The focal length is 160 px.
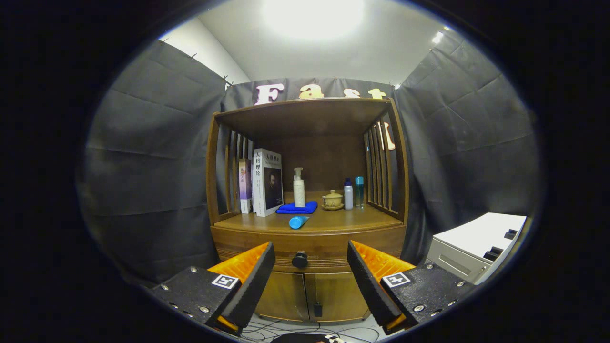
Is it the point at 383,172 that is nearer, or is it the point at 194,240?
the point at 383,172

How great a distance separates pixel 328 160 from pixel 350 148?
0.394 feet

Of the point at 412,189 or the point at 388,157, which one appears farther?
the point at 412,189

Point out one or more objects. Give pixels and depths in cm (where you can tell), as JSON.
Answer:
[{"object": "blue cloth", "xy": [294, 209], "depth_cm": 56.1}, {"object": "cabinet doors", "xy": [312, 295]}]

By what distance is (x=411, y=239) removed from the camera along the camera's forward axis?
985 mm

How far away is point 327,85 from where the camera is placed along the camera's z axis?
1252 millimetres

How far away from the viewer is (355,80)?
1.255 metres

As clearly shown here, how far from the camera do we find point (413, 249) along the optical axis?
93.4 cm

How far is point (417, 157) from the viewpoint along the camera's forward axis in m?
1.043

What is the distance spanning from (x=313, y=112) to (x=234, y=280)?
0.497 metres

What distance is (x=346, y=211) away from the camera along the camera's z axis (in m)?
0.561

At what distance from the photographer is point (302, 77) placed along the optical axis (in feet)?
4.158

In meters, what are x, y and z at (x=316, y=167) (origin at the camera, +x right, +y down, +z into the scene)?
(0.030, -0.055, 0.716)

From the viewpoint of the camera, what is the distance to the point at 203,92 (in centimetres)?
90.8

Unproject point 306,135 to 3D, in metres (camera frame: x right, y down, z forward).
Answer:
(-0.014, -0.224, 0.686)

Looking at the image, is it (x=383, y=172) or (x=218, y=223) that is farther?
(x=383, y=172)

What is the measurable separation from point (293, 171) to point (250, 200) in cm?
25.5

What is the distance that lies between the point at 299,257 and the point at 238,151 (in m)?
0.500
